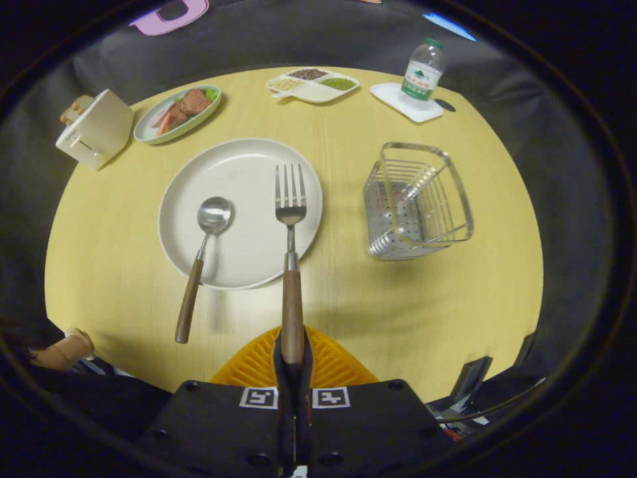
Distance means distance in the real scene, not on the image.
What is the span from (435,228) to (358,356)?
0.204m

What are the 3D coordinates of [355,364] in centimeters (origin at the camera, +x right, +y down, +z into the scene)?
(2.0, 7.1, 8.9)

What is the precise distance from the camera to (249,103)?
1.092ft

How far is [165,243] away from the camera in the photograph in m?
0.217

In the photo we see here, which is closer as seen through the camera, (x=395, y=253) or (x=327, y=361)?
(x=327, y=361)

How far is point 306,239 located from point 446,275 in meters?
0.184

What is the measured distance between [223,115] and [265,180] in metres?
0.225

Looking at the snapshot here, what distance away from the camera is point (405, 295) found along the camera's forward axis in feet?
0.764

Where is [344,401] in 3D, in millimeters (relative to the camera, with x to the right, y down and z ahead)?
(12, 65, 56)

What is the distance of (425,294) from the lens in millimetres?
233

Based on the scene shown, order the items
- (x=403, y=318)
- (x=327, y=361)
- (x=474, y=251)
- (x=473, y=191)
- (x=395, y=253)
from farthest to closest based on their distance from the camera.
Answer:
(x=473, y=191) > (x=474, y=251) > (x=403, y=318) > (x=395, y=253) > (x=327, y=361)

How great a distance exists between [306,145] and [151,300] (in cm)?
33.3

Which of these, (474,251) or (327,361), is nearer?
(327,361)

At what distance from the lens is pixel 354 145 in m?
0.295

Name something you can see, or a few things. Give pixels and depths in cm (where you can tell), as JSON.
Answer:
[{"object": "round table", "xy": [133, 266], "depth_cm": 22.5}, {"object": "wire cutlery holder", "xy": [417, 199]}, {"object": "plain cream-white round plate", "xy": [245, 179], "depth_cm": 26.6}, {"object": "steel fork", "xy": [290, 199]}]

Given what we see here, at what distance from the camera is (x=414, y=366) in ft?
0.667

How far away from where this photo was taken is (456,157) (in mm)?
299

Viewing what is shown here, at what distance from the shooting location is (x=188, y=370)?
0.611ft
